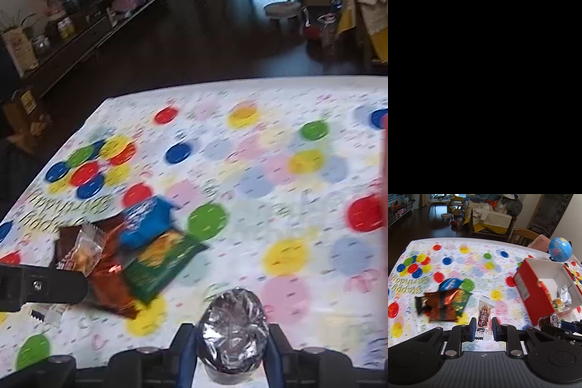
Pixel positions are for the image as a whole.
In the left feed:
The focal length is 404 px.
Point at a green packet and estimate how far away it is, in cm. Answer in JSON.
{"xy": [162, 262], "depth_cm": 39.2}
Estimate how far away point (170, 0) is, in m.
3.92
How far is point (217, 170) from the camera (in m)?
0.49
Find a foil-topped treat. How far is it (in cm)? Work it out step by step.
Position in the image: (232, 334)
Edges: (198, 336), (268, 336)
Size in pixels = 268 − 198 = 70 px
True size ≈ 2.4 cm
Depth = focal length × true size ÷ size in pixels = 404 × 2.4 ÷ 70 = 13.9 cm
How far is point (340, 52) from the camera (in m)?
2.22
